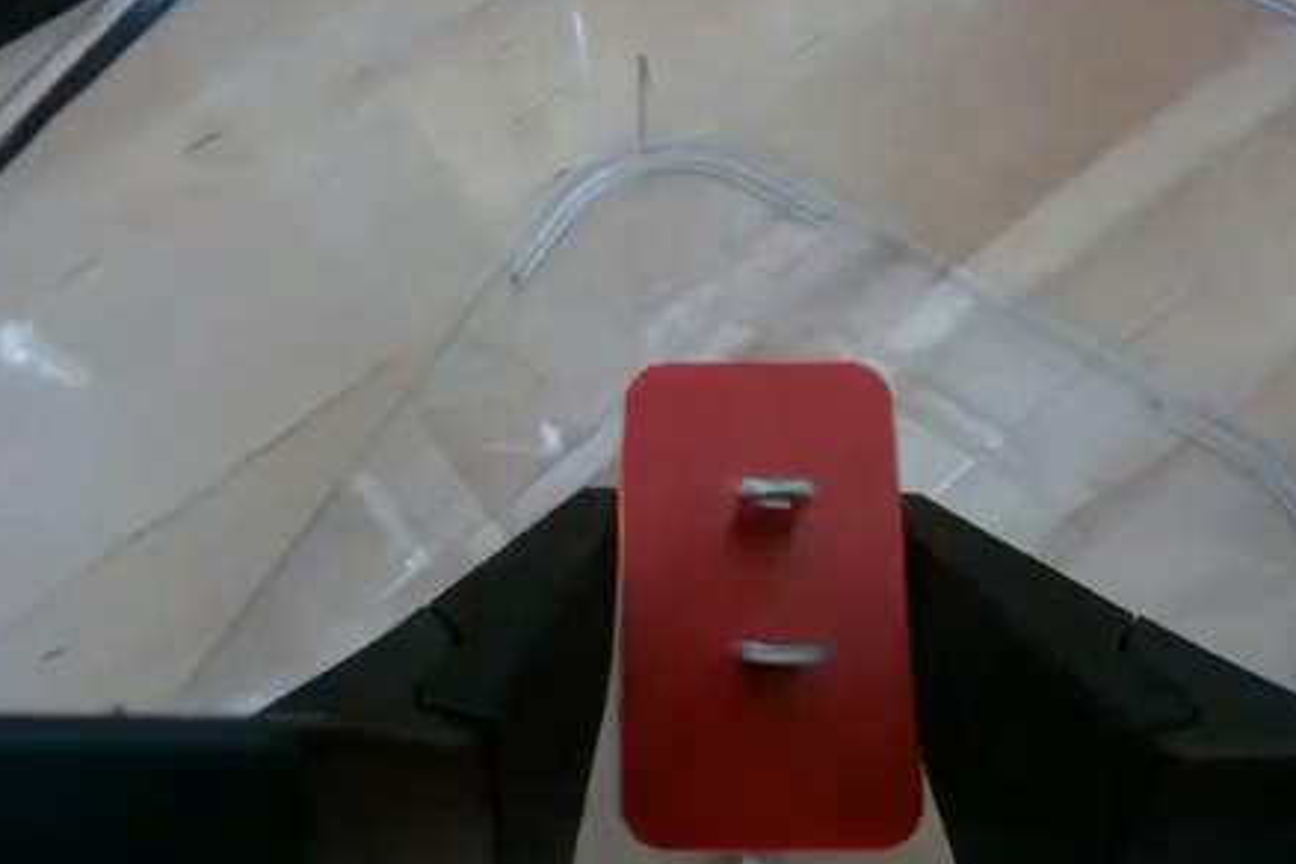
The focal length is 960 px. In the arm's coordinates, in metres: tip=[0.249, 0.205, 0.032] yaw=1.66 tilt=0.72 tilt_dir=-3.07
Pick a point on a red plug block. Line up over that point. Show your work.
Red plug block: at (770, 599)
Going straight down, the gripper lands at: (745, 532)
Gap right in the image ≈ 0.000 m
Gap up in the image ≈ -0.010 m
Image right, in the arm's axes = (cos(yaw), sin(yaw)) = (cos(1.66), sin(1.66)) = (-0.089, 0.996)
Image up, in the arm's axes = (-sin(yaw), cos(yaw)) = (-0.996, -0.089)
Move = gap right × image right + gap up × image up = 0.000 × (-0.089, 0.996) + (-0.010) × (-0.996, -0.089) = (0.010, 0.001) m
New position = tip + move = (0.249, 0.205) + (0.010, 0.001) = (0.259, 0.206) m
Distance to move = √(0.010² + 0.001²) = 0.010 m
Lined up before moving (within 0.02 m)? 0.010 < 0.02, so yes
